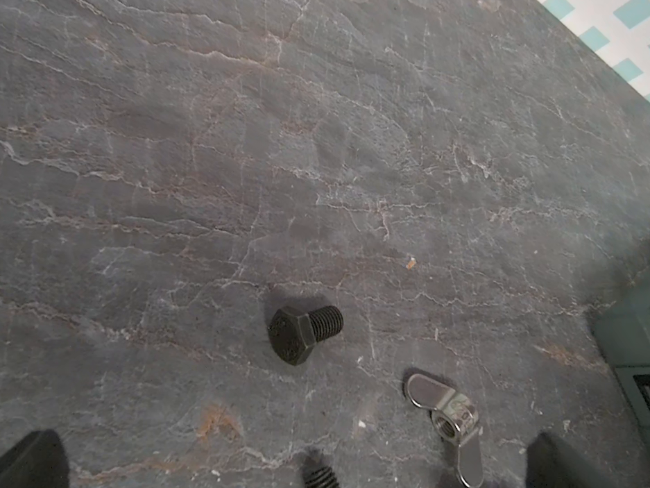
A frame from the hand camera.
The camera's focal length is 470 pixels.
The distance from the spot at (177,297) to the wing nut at (444,421) is 15 centimeters.
The depth of the wing nut at (444,421) is 26 centimeters.
The spot at (481,71) is at a depth of 38 centimeters.
Along the camera's viewing axis, the spot at (177,297) is 20 centimeters out.
Checking the spot at (475,181) against the spot at (218,128), the one with less depth is the spot at (218,128).
Given the spot at (249,455) and the spot at (497,96), the farther one from the lens is the spot at (497,96).
Along the camera's viewing axis, the spot at (214,214) is 22 centimeters out.
The straight-line distance between the spot at (218,128) and the spot at (214,214) is 4 centimeters.
